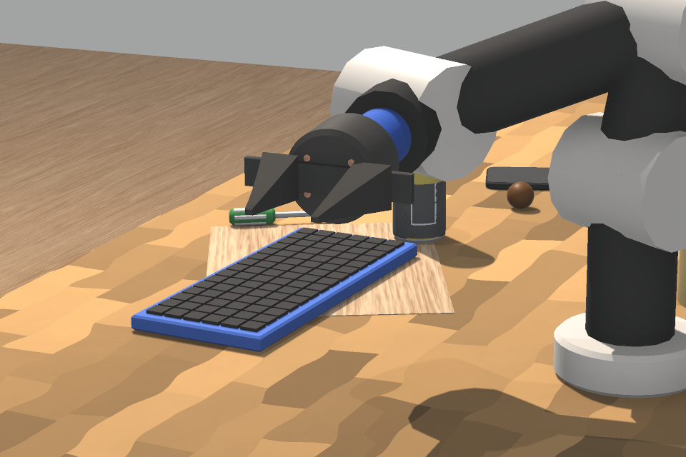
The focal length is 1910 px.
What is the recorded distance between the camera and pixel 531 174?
2.121 meters

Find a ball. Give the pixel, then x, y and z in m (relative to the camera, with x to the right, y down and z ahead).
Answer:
(520,195), at (0.186, -0.035, 2.002)

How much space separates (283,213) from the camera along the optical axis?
196.9 cm

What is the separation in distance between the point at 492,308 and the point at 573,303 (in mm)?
74

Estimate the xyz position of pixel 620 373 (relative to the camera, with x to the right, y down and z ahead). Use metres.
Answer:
(0.216, 0.113, 1.491)

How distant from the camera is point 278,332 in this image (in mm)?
1626

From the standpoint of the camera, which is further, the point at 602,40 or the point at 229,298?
the point at 229,298

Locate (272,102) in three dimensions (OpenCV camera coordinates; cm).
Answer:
(-23.2, -41.6, 631.3)

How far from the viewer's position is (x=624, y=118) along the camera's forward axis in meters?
1.474

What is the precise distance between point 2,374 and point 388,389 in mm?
317

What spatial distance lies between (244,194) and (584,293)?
1.575ft

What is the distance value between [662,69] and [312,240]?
0.499 meters

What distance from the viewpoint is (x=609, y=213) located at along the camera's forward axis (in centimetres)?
147.5

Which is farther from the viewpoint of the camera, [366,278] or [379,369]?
[366,278]

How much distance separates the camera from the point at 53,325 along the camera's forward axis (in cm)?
167.7

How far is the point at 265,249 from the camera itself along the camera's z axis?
182.8cm

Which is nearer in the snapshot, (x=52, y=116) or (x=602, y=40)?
(x=602, y=40)

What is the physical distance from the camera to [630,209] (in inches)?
57.24
